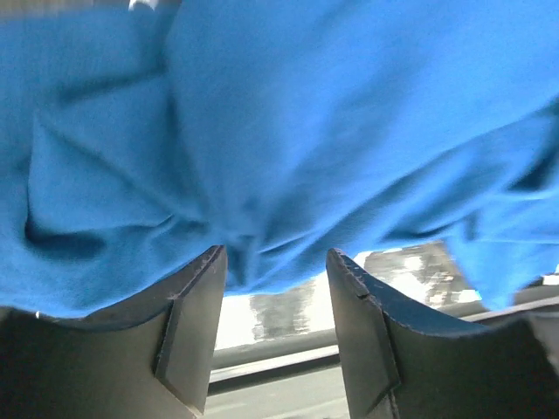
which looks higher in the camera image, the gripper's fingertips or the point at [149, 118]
the point at [149, 118]
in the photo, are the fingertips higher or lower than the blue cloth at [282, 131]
lower
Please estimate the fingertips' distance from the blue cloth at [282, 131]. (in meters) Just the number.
0.053
